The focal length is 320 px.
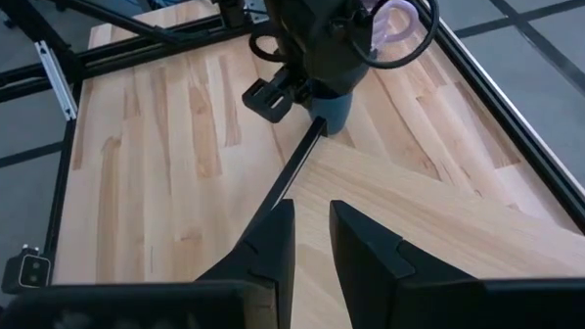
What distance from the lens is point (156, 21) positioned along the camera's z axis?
74.7cm

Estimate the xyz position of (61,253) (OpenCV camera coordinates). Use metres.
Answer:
(-0.353, 0.135, 0.481)

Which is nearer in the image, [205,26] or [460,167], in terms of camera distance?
[460,167]

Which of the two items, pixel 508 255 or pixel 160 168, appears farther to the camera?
pixel 160 168

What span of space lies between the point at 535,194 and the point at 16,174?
83.40 inches

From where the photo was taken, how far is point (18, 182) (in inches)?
62.55

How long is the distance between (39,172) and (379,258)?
6.630 ft

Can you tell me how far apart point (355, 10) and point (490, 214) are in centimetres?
22.0

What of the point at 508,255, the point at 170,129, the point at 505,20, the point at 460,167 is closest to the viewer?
the point at 508,255

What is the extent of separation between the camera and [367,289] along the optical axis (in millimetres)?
76

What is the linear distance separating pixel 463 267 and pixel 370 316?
0.244 m

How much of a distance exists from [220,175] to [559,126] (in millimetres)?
1625

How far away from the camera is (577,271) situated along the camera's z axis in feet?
0.873

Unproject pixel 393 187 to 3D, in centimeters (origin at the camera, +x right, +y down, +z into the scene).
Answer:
(10.1, 2.3, 32.1)

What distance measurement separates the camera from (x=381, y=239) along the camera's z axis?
0.254 ft

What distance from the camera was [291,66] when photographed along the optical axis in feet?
1.199

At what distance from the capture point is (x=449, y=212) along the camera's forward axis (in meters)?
0.302

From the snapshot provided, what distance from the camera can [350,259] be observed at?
0.087 m

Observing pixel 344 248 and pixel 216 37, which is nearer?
pixel 344 248

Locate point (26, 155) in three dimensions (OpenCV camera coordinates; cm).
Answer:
(-142.1, -5.0, 167.3)

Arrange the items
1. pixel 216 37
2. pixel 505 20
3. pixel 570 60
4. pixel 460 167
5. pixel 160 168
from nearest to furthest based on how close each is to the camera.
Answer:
pixel 460 167 < pixel 160 168 < pixel 216 37 < pixel 570 60 < pixel 505 20

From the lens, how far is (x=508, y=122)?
0.495 m

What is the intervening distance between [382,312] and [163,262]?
1.480ft
